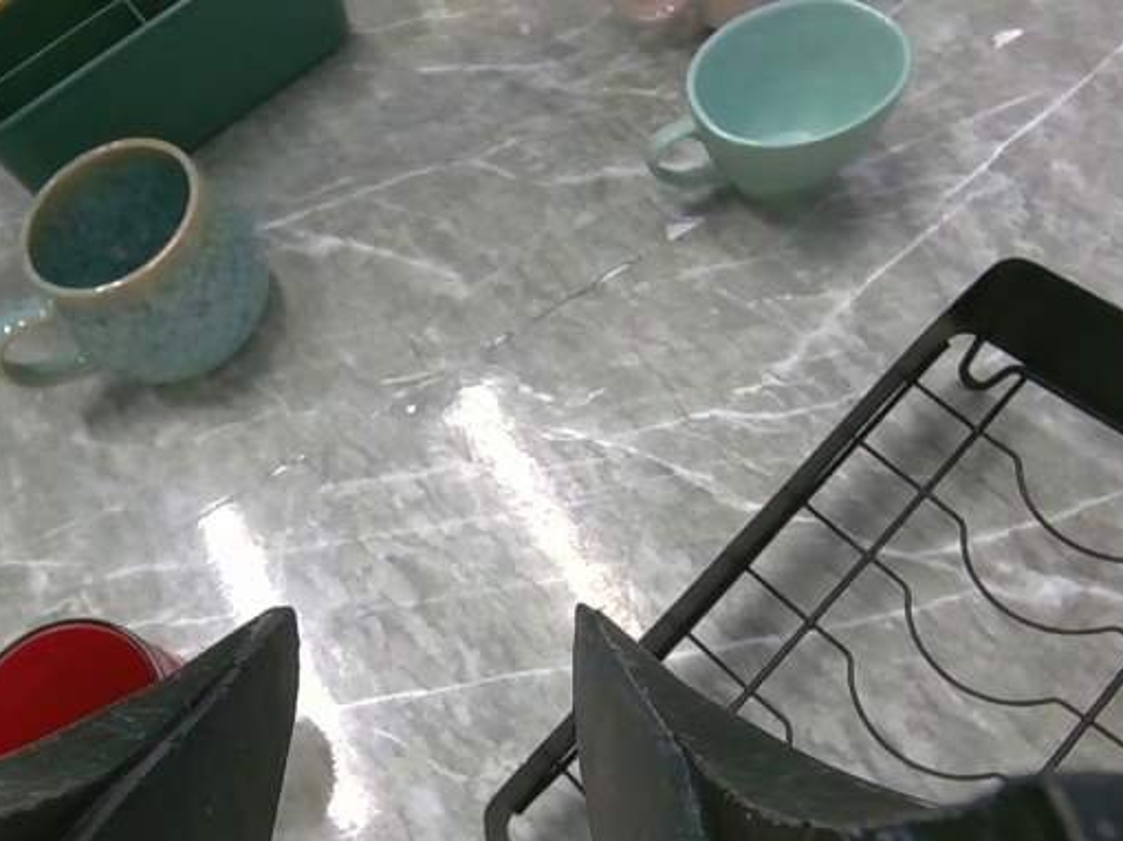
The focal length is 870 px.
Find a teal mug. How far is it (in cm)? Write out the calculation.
Location: (793, 89)
Opposite edges: (692, 57), (866, 142)
Apparent size = sqrt((866 - 692)^2 + (142 - 57)^2) = 194 px
Physical size ≈ 8.7 cm
Depth = focal length * physical size / apparent size = 870 * 8.7 / 194 = 39.0 cm
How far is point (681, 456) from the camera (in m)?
0.388
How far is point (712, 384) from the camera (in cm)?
39.8
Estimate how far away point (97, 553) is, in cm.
43.3
